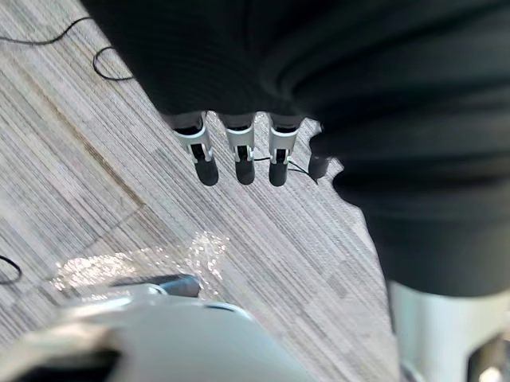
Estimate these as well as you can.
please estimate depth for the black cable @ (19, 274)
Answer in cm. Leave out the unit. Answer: 47.6
